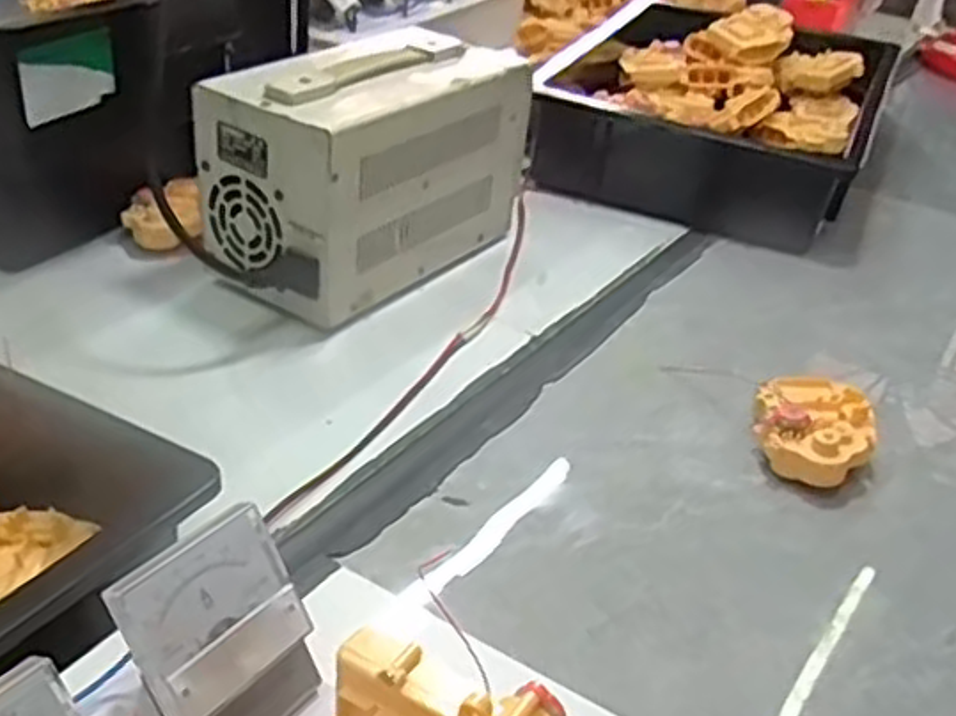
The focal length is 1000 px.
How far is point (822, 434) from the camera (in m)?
0.647
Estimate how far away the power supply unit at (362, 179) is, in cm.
79.8
